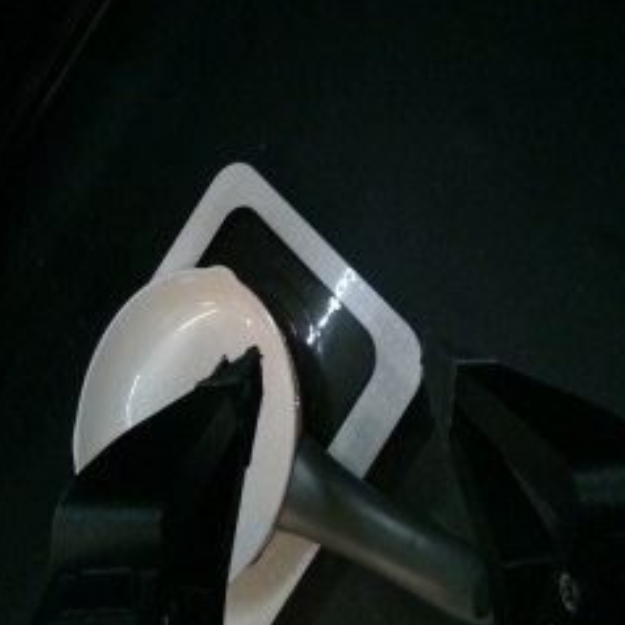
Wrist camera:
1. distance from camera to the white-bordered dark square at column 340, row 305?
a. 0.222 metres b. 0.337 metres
a. 0.222 metres
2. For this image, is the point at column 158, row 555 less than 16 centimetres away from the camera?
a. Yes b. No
a. Yes
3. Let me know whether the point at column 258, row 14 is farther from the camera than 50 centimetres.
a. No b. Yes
a. No
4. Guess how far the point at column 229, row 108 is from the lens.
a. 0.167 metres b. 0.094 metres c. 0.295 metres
c. 0.295 metres
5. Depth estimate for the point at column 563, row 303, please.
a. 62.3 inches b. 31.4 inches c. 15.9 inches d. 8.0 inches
d. 8.0 inches
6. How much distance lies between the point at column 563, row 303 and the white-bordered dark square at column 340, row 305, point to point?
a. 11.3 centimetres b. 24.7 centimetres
a. 11.3 centimetres
